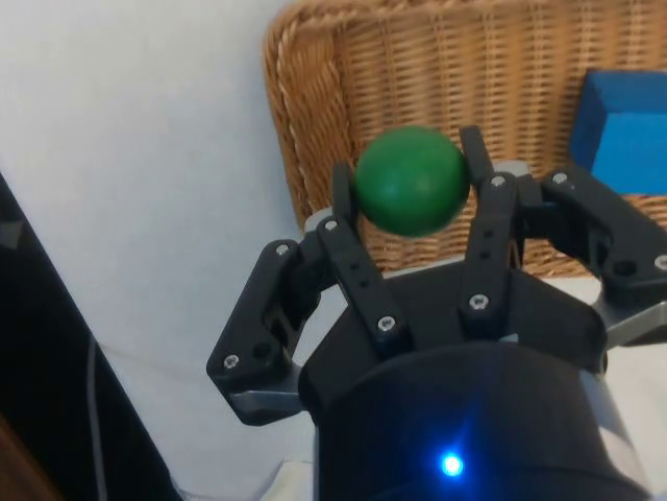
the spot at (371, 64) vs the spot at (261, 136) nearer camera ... the spot at (371, 64)
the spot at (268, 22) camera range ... 37 centimeters
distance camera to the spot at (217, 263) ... 50 centimeters
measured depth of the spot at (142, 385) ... 61 centimeters
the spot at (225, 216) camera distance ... 47 centimeters
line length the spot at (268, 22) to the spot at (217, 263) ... 20 centimeters
